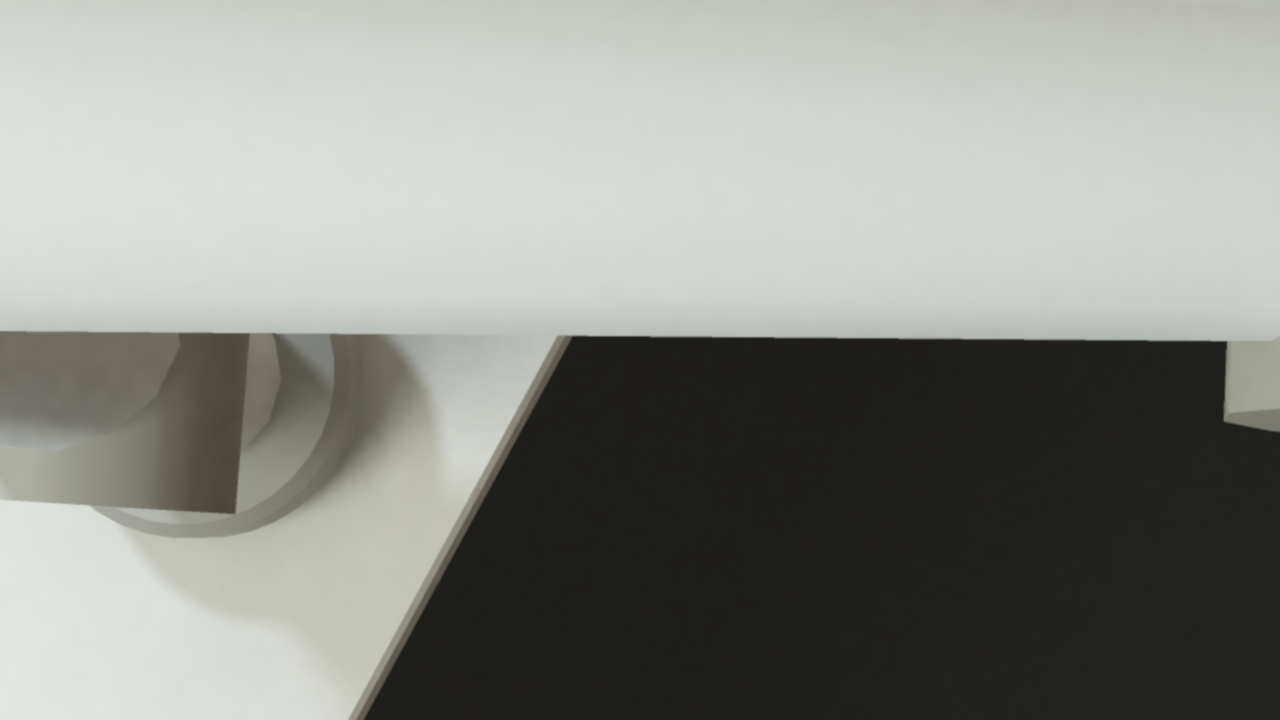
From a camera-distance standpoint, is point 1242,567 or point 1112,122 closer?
point 1112,122

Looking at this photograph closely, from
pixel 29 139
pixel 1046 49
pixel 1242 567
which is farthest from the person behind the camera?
pixel 1242 567

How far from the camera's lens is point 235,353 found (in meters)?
0.49

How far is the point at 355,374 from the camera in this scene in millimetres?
602

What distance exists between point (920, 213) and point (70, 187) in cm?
8.7

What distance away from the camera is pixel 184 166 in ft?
0.65

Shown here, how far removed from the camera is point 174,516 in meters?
0.58

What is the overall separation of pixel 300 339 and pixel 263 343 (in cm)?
2.2

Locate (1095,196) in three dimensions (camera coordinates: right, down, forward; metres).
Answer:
(0.049, -0.018, 0.221)

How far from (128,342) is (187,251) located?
24.4 cm

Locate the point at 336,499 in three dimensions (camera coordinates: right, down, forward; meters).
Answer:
(-0.092, 0.042, 0.619)

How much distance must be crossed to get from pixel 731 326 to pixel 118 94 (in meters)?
0.07

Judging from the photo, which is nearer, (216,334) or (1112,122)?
(1112,122)

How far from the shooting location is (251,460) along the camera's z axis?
58.5 centimetres

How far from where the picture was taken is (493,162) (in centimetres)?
20.5

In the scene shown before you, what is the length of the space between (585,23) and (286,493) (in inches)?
15.72

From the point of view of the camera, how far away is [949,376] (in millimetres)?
1427

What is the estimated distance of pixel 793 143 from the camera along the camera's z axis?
211 millimetres

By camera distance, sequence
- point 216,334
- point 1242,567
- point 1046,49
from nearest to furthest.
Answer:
point 1046,49, point 216,334, point 1242,567

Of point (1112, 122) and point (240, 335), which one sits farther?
point (240, 335)

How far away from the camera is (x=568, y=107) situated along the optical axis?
0.20 m

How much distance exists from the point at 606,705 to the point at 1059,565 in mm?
328

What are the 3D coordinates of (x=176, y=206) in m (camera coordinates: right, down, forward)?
(-0.045, -0.015, 0.200)
